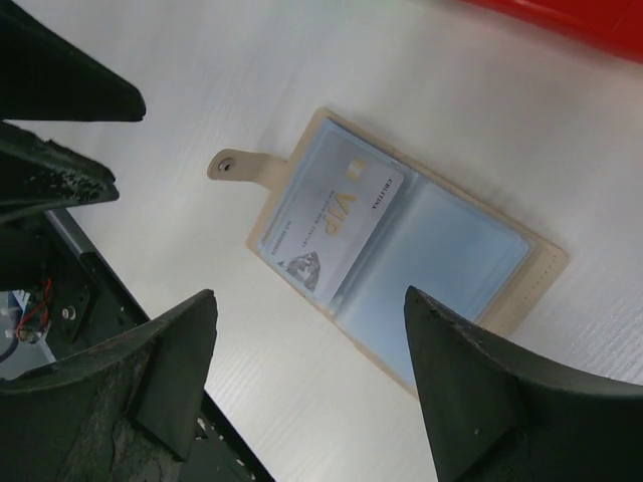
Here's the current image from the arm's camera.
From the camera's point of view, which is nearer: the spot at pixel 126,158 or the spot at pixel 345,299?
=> The spot at pixel 345,299 is closer to the camera.
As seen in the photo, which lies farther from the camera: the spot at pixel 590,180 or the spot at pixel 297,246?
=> The spot at pixel 297,246 is more distant.
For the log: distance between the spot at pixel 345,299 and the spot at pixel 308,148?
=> 0.094 m
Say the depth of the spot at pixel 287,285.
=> It's about 0.255 m away.
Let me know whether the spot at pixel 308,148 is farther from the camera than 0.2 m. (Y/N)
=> Y
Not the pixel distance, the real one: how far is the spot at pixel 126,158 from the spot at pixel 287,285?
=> roughly 0.202 m
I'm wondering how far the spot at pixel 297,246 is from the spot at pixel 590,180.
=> Roughly 0.152 m in a straight line.
